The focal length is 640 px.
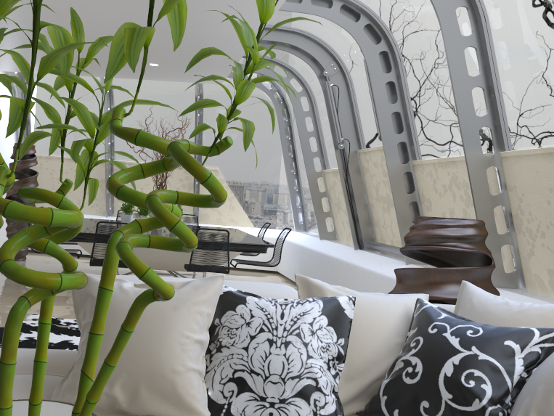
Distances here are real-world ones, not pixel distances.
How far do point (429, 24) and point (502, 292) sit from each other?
231 centimetres

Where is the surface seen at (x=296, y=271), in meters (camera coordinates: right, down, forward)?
(0.29, 0.95, 9.55)

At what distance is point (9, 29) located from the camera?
6.94 meters

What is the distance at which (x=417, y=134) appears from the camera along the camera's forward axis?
623 centimetres

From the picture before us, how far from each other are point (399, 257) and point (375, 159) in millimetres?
1128

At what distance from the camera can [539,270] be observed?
15.3ft

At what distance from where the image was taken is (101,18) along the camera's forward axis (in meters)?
6.24

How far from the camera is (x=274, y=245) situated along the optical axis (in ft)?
23.4

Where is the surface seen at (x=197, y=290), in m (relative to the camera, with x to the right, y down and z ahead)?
(-0.30, 0.31, 2.36)

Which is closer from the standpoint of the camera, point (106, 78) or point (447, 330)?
point (106, 78)

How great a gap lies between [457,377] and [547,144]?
2661 millimetres

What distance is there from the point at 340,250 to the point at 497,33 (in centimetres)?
401

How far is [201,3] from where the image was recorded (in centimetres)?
556

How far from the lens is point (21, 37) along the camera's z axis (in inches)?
287

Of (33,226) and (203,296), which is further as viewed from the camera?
(203,296)

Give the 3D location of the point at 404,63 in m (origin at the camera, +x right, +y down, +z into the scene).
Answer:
(1.20, -1.37, 6.17)

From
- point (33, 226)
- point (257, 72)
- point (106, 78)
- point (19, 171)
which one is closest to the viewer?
point (33, 226)

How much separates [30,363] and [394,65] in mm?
4661

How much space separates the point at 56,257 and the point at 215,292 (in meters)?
1.50

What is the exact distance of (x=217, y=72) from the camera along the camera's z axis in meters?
8.61

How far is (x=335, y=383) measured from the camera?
2315mm

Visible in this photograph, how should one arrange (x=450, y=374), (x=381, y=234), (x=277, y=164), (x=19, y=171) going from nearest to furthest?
(x=450, y=374), (x=381, y=234), (x=19, y=171), (x=277, y=164)

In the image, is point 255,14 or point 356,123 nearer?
point 255,14
